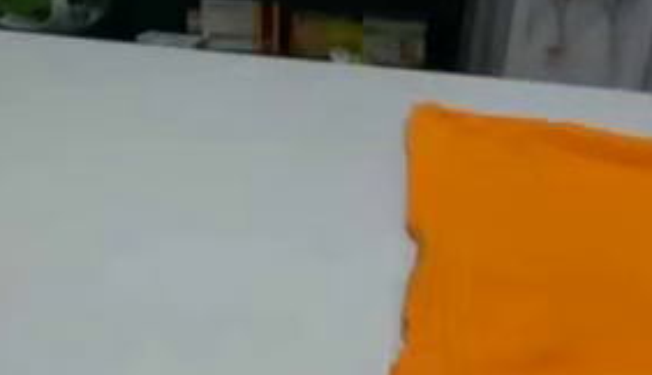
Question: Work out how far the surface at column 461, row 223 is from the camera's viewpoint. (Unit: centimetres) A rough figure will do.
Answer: about 44 cm

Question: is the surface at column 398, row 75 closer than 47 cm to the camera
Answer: no

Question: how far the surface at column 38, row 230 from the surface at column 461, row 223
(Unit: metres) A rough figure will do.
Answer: about 0.23 m

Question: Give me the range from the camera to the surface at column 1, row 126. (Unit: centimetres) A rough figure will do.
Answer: about 54 cm

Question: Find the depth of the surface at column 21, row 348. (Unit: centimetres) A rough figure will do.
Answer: about 34 cm

